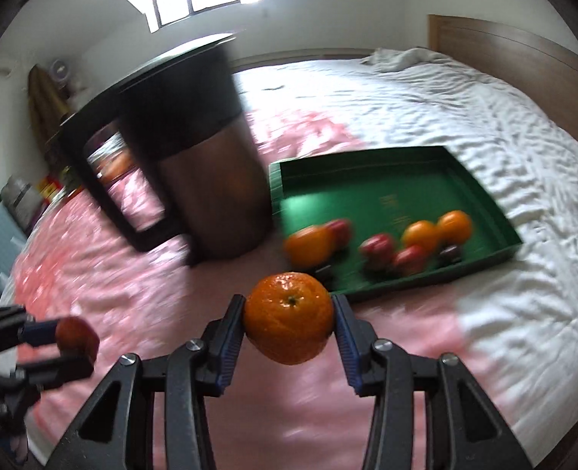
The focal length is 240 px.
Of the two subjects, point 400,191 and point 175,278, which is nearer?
point 175,278

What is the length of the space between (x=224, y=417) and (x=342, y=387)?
0.299ft

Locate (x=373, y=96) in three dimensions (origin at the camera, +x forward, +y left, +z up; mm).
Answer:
(572, -249, 409)

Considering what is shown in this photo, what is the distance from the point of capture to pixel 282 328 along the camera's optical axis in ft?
0.30

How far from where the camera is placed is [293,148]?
0.39 meters

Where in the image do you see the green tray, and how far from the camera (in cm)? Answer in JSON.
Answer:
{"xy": [482, 191], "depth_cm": 25.2}

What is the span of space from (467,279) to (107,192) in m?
0.34

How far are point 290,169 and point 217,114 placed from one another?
185 millimetres

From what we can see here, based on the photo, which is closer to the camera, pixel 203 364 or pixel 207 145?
pixel 203 364

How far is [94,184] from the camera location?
129 millimetres

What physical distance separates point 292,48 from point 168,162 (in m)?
1.94

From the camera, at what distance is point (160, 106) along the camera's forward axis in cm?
13.7

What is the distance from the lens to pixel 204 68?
0.449 feet

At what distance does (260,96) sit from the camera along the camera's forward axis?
2.237 feet

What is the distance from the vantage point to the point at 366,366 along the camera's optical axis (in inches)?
2.67

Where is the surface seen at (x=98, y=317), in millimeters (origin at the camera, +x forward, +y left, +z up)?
(200, 230, -99)

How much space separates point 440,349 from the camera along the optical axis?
144 millimetres

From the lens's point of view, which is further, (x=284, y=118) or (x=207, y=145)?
(x=284, y=118)
